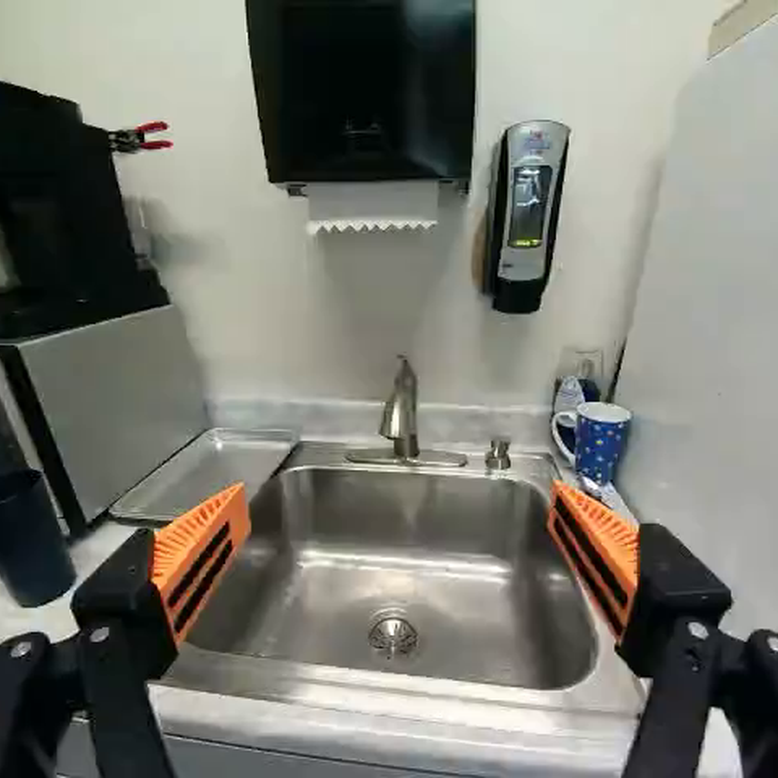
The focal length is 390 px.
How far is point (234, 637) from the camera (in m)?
0.64
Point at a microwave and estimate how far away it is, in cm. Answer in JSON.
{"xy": [107, 406], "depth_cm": 63.7}
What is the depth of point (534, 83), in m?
0.63
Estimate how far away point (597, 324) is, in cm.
77.9
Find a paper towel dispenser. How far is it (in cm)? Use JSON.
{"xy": [367, 96], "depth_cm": 49.6}
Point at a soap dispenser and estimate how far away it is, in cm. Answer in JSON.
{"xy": [527, 211], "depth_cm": 64.0}
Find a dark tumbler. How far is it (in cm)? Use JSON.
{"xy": [21, 535], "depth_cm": 46.6}
